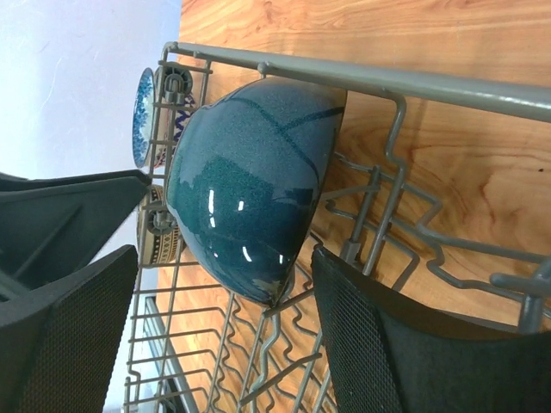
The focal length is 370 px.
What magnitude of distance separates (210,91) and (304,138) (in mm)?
320

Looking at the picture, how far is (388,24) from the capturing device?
205 millimetres

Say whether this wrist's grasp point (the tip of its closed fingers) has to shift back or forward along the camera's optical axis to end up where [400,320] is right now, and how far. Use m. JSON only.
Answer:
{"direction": "back", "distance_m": 0.071}

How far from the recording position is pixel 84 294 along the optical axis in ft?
0.302

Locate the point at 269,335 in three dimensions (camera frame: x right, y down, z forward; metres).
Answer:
(-0.006, 0.109, 0.314)

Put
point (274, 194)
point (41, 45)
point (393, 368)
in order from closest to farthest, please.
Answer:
point (393, 368), point (274, 194), point (41, 45)

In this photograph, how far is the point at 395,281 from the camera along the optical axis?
0.200 meters

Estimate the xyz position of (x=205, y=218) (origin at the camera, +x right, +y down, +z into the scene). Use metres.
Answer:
(-0.030, 0.005, 0.157)

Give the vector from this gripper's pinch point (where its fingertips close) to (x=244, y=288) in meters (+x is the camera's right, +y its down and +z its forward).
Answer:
(0.007, 0.019, 0.021)

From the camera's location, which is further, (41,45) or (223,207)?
(41,45)

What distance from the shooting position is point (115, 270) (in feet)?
0.380

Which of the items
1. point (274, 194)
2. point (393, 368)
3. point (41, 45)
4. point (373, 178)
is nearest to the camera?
point (393, 368)

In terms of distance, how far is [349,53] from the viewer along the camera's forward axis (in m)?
0.231

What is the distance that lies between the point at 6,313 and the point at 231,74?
0.349 meters

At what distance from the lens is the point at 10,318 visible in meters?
0.069

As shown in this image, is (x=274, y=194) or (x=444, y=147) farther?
(x=444, y=147)

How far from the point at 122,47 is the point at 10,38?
158mm

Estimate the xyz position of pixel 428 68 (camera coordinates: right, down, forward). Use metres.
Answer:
(0.072, -0.066, 0.184)

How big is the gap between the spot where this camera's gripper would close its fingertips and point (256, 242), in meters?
0.014

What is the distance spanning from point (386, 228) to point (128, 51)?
54.5 centimetres

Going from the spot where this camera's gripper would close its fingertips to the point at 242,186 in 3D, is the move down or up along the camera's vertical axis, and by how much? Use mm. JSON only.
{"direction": "up", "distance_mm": 27}

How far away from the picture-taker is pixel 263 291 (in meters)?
0.167

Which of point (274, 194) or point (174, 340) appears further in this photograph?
point (174, 340)

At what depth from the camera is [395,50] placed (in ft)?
0.660

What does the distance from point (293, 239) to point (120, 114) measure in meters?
0.550

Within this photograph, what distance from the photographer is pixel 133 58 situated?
583mm

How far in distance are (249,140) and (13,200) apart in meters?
0.131
